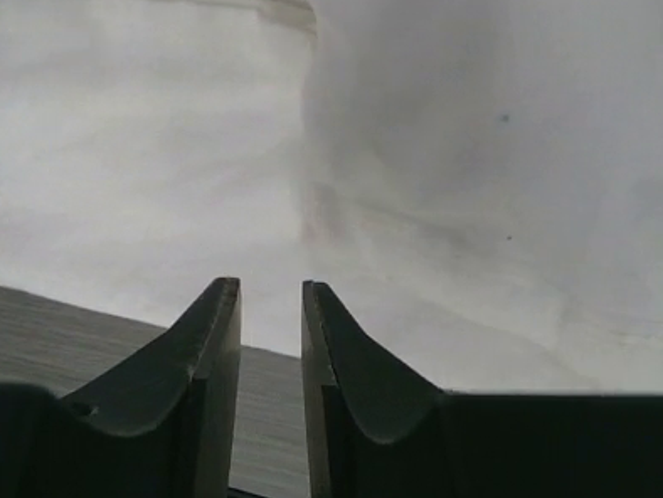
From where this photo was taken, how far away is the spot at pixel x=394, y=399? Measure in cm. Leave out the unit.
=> 8.4
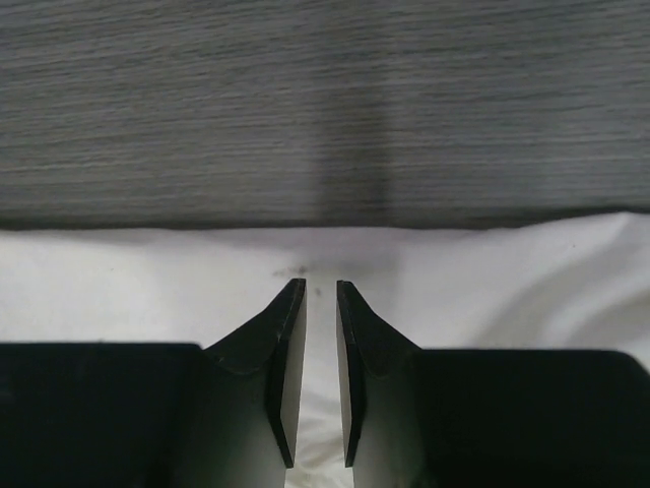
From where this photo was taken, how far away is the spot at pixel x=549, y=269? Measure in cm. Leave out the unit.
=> 14.5
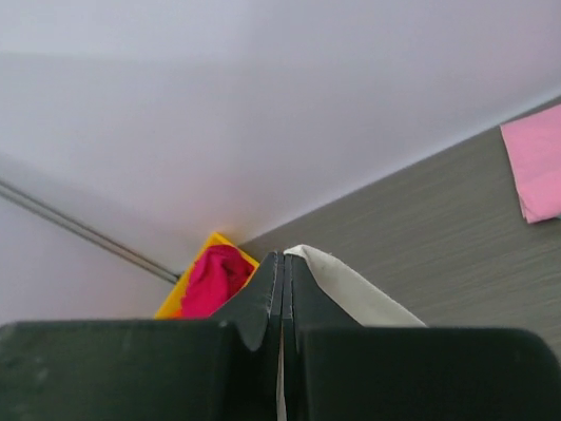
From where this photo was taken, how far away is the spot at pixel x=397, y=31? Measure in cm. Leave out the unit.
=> 66.3
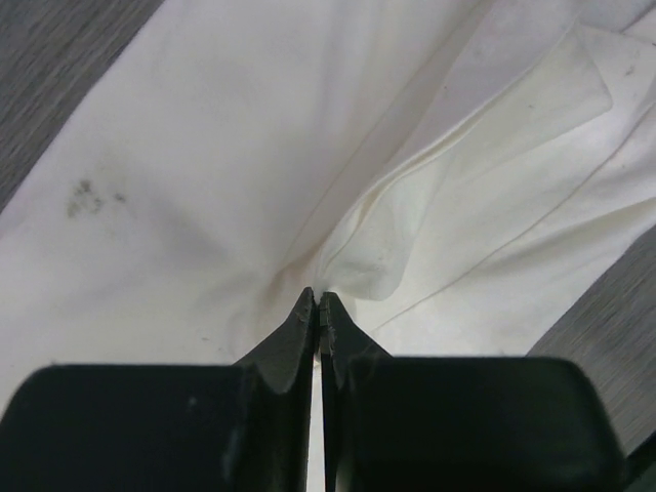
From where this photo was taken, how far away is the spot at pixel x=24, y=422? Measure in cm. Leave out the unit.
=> 3.0
